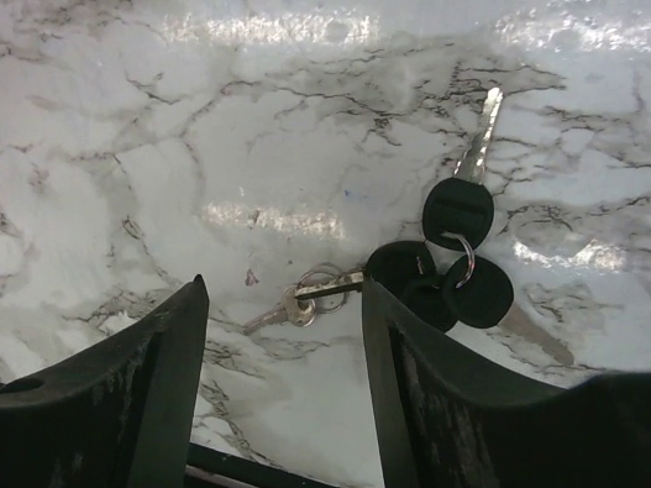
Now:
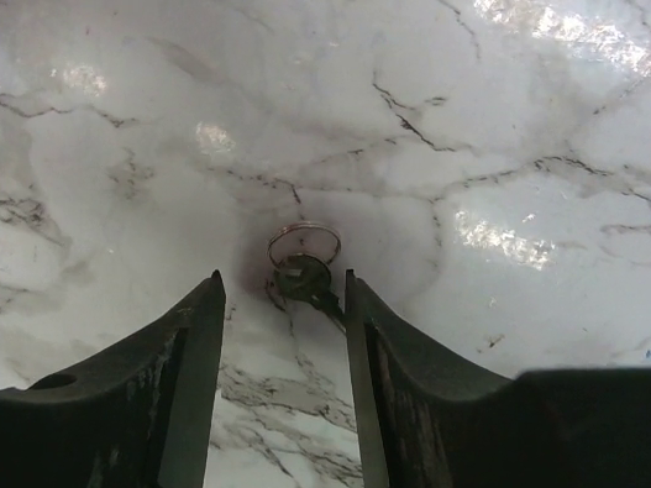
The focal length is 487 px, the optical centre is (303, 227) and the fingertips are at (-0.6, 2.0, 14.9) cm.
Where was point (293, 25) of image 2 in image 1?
[81, 63]
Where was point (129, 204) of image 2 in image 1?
[43, 197]
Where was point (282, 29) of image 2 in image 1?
[77, 67]
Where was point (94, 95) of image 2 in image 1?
[9, 138]
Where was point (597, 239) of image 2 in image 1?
[276, 125]
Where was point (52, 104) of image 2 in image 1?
out of view
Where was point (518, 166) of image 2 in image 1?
[213, 96]
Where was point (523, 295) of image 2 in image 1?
[255, 178]
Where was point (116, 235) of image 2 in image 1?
[42, 219]
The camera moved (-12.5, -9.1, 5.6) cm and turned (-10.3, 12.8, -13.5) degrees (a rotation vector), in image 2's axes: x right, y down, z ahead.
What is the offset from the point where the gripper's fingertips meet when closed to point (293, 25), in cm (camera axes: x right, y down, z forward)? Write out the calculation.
Match in image 1: (81, 63)
Lens distortion: small
Without the rotation = (81, 63) rotated by (10.3, -12.8, 13.5) degrees = (-29, -150)
Parallax in x = -29 - 293 = -322 px
Pixels from centre = -29 - 303 = -332 px
Depth = (focal length * move right - pixels from centre * move ahead) / parallax = (487 * (-12.5) - (-332) * 5.6) / (-322) = (-6087.5 - (-1859.2)) / (-322) = -4228.3 / (-322) = 13.1 cm
Right of the camera = (x - centre x) * depth / focal length = (293 - 303) * 13.1 / 487 = -0.3 cm
Down from the camera = (y - centre y) * depth / focal length = (25 - 227) * 13.1 / 487 = -5.4 cm
From the fingertips = (right, down, depth) - fingertips = (-0.3, -5.4, 13.1) - (-0.6, 2.0, 14.9) = (0.3, -7.4, -1.8) cm
Between the fingers? no
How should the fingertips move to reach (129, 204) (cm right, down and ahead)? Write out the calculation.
Match in image 1: (43, 197)
Lens distortion: small
Without the rotation = (43, 197) rotated by (10.3, -12.8, 13.5) degrees = (-104, 6)
Parallax in x = -104 - 129 = -233 px
Pixels from centre = -104 - 303 = -407 px
Depth = (focal length * move right - pixels from centre * move ahead) / parallax = (487 * (-12.5) - (-407) * 5.6) / (-233) = (-6087.5 - (-2279.2)) / (-233) = -3808.3 / (-233) = 16.3 cm
Right of the camera = (x - centre x) * depth / focal length = (129 - 303) * 16.3 / 487 = -5.8 cm
Down from the camera = (y - centre y) * depth / focal length = (204 - 227) * 16.3 / 487 = -0.8 cm
From the fingertips = (right, down, depth) - fingertips = (-5.8, -0.8, 16.3) - (-0.6, 2.0, 14.9) = (-5.2, -2.8, 1.4) cm
Between the fingers? no
